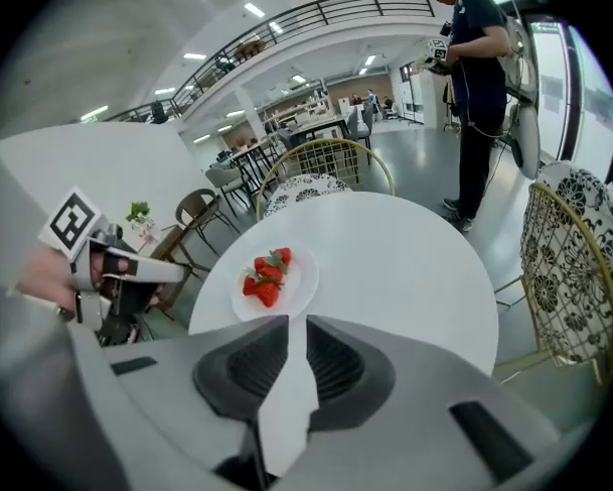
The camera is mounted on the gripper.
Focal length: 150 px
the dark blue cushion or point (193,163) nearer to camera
No dark blue cushion in this image
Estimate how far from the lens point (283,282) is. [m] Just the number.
0.235
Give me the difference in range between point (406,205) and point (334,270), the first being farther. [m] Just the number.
0.042
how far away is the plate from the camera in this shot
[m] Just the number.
0.231
